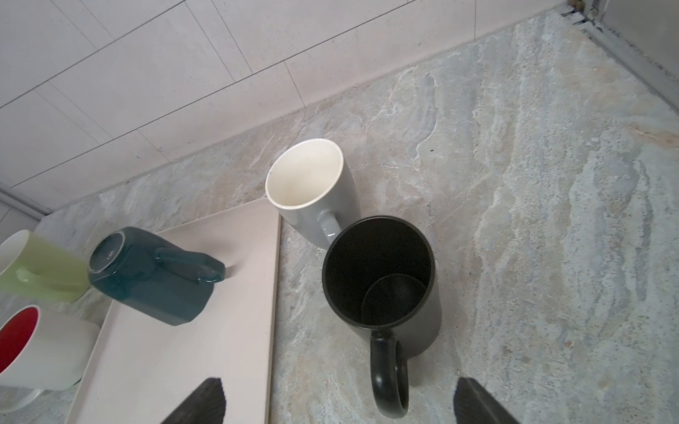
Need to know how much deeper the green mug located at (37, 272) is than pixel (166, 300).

about 8.1 cm

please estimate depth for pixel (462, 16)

about 46.0 cm

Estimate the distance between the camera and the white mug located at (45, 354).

about 33.2 cm

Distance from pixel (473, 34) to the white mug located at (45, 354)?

about 73.4 cm

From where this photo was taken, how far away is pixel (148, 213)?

about 53.7 cm

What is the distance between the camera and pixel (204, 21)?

about 44.6 cm

